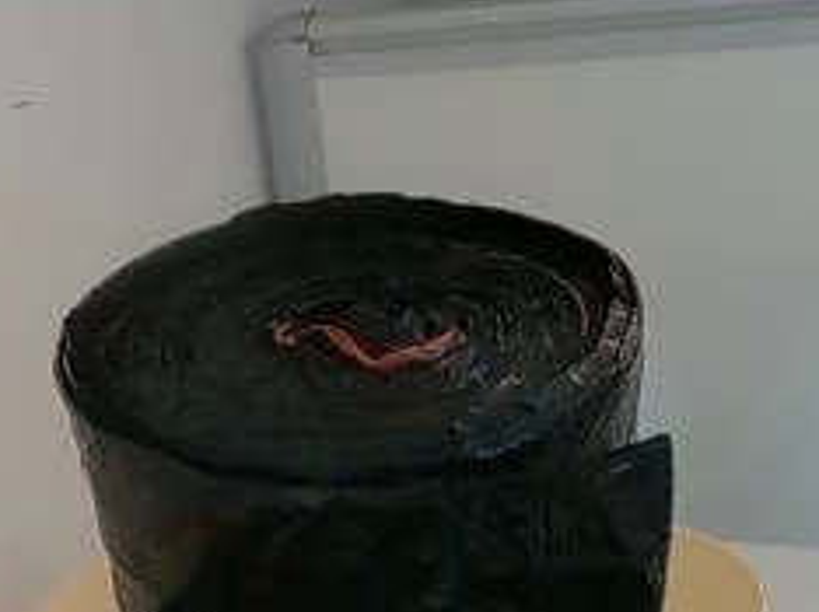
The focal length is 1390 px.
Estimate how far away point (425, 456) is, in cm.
11.0
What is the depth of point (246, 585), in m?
0.12
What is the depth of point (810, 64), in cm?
68.1
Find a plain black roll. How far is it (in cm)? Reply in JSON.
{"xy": [390, 512], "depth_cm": 11.0}
